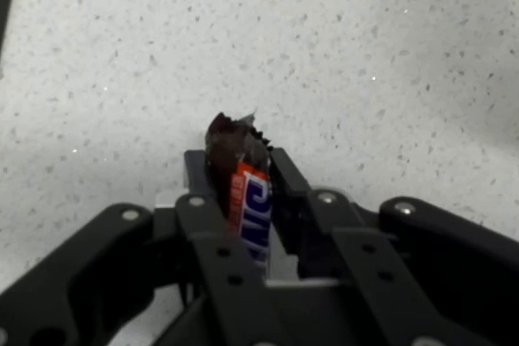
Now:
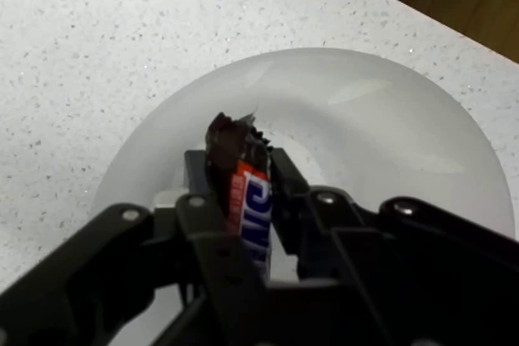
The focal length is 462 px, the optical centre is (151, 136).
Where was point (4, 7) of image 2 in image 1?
out of view
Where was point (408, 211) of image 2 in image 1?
on the gripper
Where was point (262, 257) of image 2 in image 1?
on the gripper
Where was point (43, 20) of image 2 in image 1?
out of view
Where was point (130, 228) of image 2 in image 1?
on the gripper
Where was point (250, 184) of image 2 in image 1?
moved
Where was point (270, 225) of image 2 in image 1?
on the gripper
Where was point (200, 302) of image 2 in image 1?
on the gripper
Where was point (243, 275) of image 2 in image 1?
on the gripper
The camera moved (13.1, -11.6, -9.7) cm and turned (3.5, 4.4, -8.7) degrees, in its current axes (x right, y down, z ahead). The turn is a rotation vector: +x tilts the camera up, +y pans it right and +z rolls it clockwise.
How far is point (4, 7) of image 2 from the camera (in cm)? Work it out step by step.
Same point in image 1: out of view, so can't triangulate
Depth ≈ 26.8 cm
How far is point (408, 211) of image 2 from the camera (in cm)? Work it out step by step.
Same point in image 1: it moves with the camera, so can't triangulate
Depth ≈ 12.0 cm
